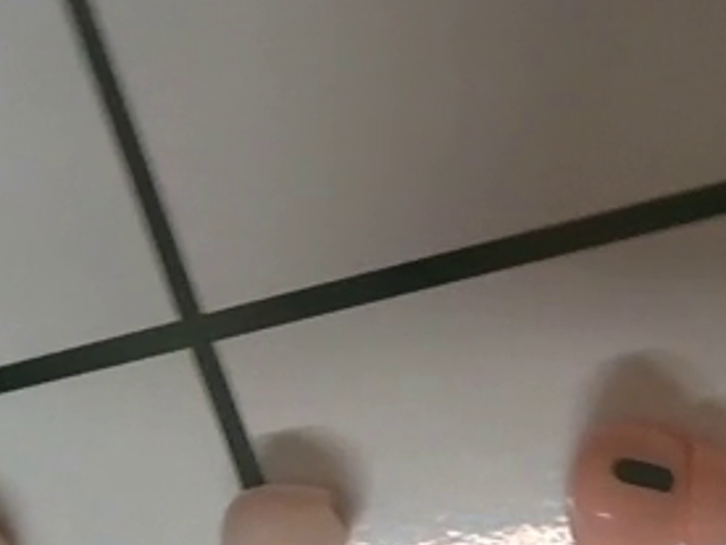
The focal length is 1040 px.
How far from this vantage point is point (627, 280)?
0.408ft

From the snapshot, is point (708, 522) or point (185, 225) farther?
point (185, 225)

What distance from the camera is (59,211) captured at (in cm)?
15.0

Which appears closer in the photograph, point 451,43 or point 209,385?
point 451,43

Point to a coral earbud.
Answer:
(643, 509)

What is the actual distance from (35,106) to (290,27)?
0.038m

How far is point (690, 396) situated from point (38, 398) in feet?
0.304

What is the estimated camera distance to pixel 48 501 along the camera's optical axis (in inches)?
6.43

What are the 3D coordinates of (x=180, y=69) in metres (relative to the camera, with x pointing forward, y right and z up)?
(0.138, -0.023, 0.026)

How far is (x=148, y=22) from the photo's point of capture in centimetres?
13.8

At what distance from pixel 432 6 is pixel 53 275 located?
66 mm

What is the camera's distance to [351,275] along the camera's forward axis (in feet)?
0.450

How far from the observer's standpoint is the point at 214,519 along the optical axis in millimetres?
154

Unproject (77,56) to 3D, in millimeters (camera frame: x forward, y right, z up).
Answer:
(142, -36, 28)

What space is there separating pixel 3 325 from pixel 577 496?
8.5 centimetres

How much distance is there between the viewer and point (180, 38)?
0.137 meters

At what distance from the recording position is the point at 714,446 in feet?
0.406
